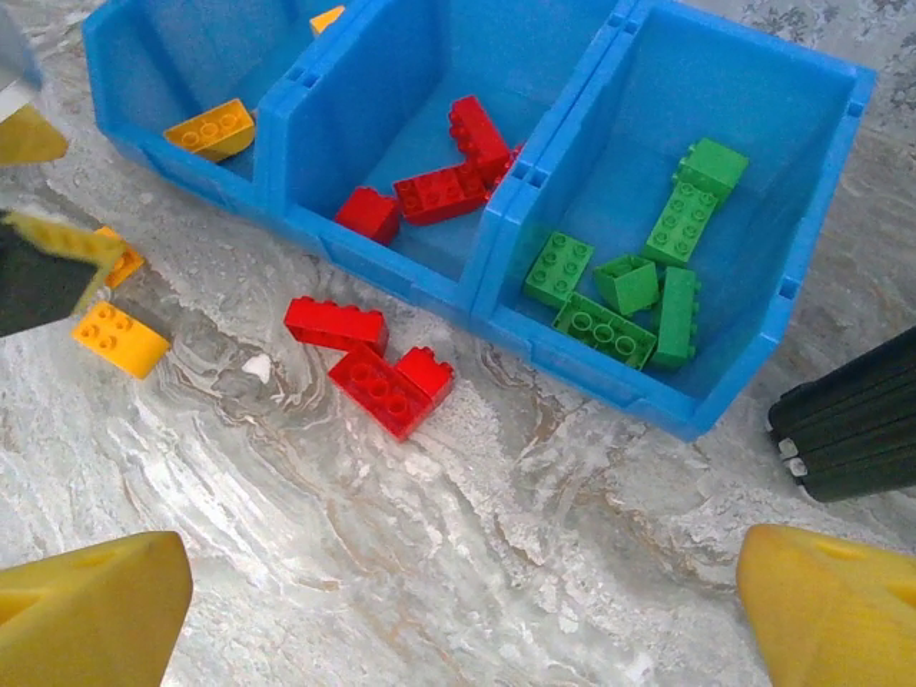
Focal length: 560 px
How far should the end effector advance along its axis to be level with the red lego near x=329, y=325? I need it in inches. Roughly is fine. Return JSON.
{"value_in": 10}
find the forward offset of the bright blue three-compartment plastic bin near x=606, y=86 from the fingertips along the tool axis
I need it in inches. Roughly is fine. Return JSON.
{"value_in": 12}
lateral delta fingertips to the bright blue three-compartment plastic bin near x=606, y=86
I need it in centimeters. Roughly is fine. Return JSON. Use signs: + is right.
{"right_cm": 9}
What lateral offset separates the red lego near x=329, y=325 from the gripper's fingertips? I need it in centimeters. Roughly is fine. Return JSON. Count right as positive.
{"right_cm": -8}
